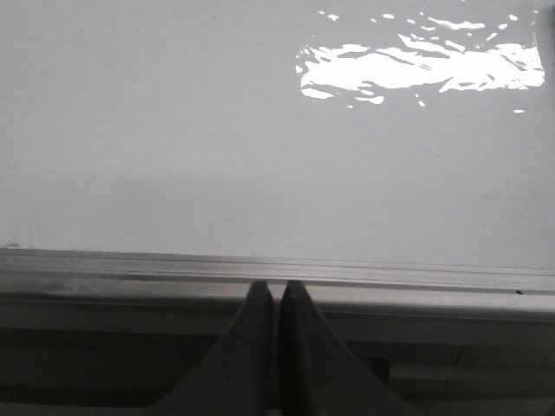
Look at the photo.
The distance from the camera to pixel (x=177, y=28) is 20.6 cm.
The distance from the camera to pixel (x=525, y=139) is 19.6 cm.
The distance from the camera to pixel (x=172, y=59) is 20.3 cm.
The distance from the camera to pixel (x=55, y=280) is 17.7 cm.
